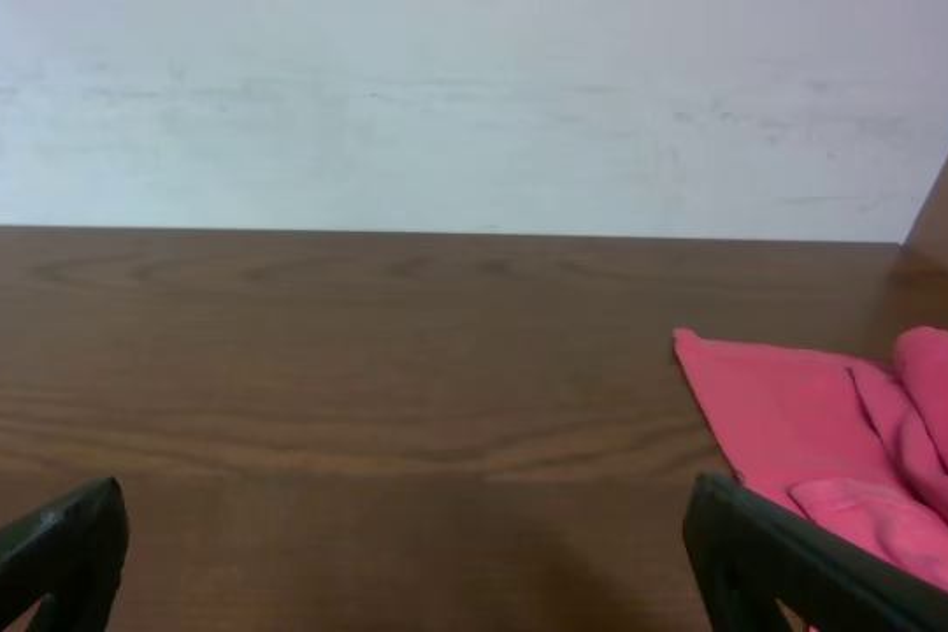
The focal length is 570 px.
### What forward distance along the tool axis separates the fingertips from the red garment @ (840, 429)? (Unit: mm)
~217 millimeters

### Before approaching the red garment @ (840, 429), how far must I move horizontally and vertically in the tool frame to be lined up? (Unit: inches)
11 inches to the right; 5 inches down

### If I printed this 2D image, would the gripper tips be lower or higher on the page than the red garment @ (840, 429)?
lower

